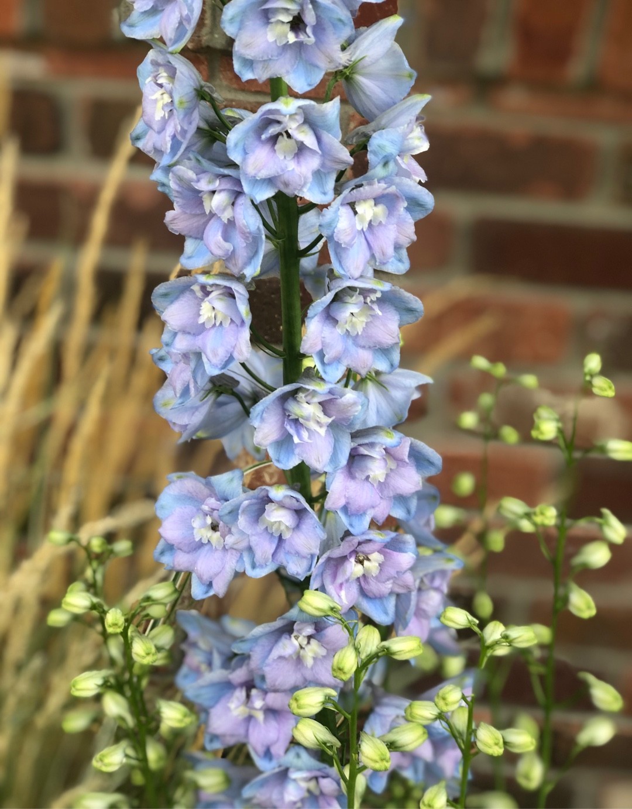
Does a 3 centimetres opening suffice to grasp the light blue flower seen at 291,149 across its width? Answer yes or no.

no

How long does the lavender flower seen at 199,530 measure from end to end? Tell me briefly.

Somewhere around 6.0 centimetres.

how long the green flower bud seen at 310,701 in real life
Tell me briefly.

About 2.2 centimetres, I think.

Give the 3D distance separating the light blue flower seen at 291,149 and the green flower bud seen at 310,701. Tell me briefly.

About 24.3 centimetres.

